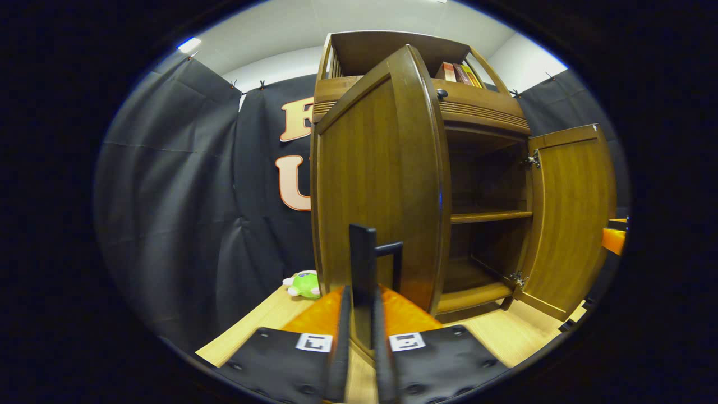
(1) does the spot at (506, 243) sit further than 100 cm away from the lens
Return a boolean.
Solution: false
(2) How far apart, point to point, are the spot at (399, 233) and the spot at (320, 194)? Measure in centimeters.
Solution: 24.1
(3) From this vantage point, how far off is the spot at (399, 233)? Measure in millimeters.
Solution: 152
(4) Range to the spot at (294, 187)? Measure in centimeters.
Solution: 86.0
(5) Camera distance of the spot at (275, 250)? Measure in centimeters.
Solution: 97.4
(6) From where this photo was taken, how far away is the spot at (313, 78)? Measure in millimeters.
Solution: 847
